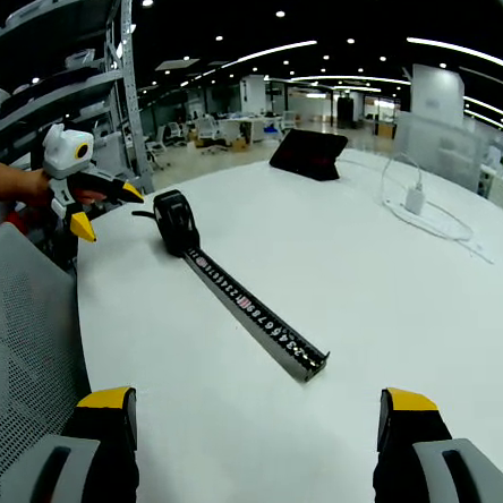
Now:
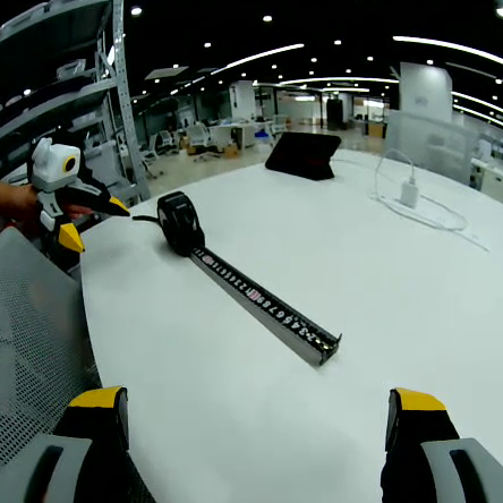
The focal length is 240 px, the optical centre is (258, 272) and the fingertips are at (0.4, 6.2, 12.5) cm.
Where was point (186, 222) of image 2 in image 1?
[180, 222]
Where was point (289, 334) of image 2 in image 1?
[276, 347]
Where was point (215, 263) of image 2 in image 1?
[208, 266]
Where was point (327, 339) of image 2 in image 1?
[314, 355]
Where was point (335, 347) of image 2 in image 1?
[323, 364]
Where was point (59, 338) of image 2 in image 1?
[53, 336]
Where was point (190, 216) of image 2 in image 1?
[185, 217]
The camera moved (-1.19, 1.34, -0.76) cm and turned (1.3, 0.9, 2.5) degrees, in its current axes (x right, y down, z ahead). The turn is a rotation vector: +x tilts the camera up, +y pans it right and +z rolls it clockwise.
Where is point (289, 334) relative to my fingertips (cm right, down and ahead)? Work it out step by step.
In image 1: (276, 347)
Lens distortion: small
Without the rotation = (276, 347) rotated by (-1.3, -0.9, -2.5) degrees = (276, 352)
Disparity in y = 352 − 334 = 18 px
Pixels from centre = 352 − 272 = 80 px
Depth = (focal length × move down − pixels from centre × move ahead) ÷ disparity = (240 × 1.34 − 80 × (-0.76)) ÷ 18 = (321.6 − (-60.8)) ÷ 18 = 382.4 ÷ 18 = 21.2 cm
Right of the camera ≈ 2.8 cm
Down from the camera ≈ 5.7 cm
Offset = (right, down, depth) − fingertips = (2.8, 5.7, 21.2) − (0.4, 6.2, 12.5) = (2.4, -0.5, 8.7) cm
Would closing now pinch that exact spot? no
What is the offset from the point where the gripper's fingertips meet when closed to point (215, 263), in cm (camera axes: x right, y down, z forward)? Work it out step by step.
In image 1: (208, 266)
Lens distortion: small
Without the rotation = (208, 266) rotated by (-1.3, -0.9, -2.5) degrees = (204, 274)
Disparity in x = 204 − 215 = -11 px
Pixels from centre = 204 − 258 = -54 px
Depth = (focal length × move right − pixels from centre × move ahead) ÷ disparity = (240 × (-1.19) − (-54) × (-0.76)) ÷ (-11) = (-285.6 − 41.04) ÷ (-11) = -326.64 ÷ (-11) = 29.7 cm
Right of the camera = (x − centre x) × depth ÷ focal length = (215 − 258) × 29.7 ÷ 240 = -5.3 cm
Down from the camera = (y − centre y) × depth ÷ focal length = (263 − 272) × 29.7 ÷ 240 = -1.1 cm
Offset = (right, down, depth) − fingertips = (-5.3, -1.1, 29.7) − (0.4, 6.2, 12.5) = (-5.7, -7.3, 17.2) cm
Would closing now pinch that exact spot? no
